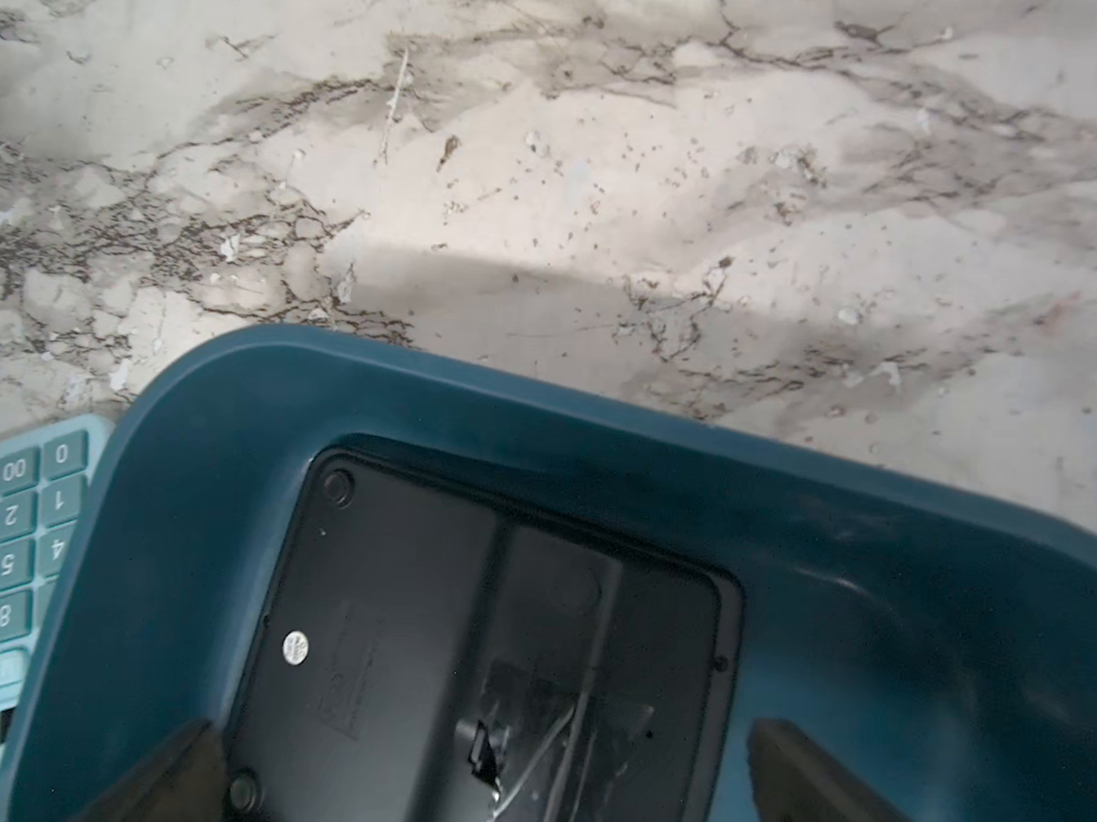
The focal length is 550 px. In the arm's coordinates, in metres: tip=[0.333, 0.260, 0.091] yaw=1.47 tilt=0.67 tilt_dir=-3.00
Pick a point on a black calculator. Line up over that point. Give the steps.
Black calculator: pixel (405, 638)
Spot straight below the gripper: (511, 691)
Gap right in the image ≈ -0.032 m
Gap up in the image ≈ 0.010 m
Image right, in the arm's axes = (cos(yaw), sin(yaw)) = (cos(1.47), sin(1.47)) = (0.101, 0.995)
Image up, in the arm's axes = (-sin(yaw), cos(yaw)) = (-0.995, 0.101)
Move = gap right × image right + gap up × image up = -0.032 × (0.101, 0.995) + 0.010 × (-0.995, 0.101) = (-0.013, -0.031) m
Target = tip + move = (0.333, 0.260) + (-0.013, -0.031) = (0.320, 0.229) m
Length of the move = √((-0.013)² + (-0.031)²) = 0.034 m
Lined up before the move (within 0.02 m)? 0.034 ≥ 0.02, so no
